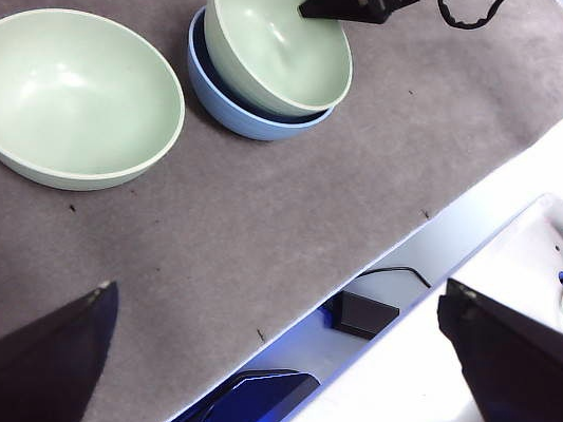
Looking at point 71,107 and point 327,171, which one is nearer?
point 71,107

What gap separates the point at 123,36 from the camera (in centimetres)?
35.5

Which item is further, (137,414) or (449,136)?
(449,136)

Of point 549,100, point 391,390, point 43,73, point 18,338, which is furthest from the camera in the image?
point 549,100

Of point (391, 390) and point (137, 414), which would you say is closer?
point (137, 414)

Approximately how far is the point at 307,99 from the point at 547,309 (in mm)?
316

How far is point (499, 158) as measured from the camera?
576mm

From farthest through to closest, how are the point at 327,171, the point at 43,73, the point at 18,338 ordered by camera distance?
the point at 327,171
the point at 43,73
the point at 18,338

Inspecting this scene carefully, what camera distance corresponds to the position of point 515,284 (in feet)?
1.57

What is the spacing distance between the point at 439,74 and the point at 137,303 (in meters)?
0.47

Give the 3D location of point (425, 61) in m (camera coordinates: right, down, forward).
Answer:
(0.182, -0.189, 0.604)

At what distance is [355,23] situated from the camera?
22.73 inches

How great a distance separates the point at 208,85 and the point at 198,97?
0.122ft

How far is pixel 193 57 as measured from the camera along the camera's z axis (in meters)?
0.37

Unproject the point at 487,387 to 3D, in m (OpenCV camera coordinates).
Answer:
(0.045, 0.039, 0.107)

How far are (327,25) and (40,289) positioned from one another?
0.32m

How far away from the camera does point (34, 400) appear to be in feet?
0.30

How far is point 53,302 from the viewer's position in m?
0.30

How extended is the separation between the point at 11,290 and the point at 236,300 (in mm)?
145

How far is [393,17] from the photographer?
61.9cm

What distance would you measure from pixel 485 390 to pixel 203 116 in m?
0.35

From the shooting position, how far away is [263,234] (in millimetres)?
389

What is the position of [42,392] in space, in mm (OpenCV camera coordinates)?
(-46, 35, 93)
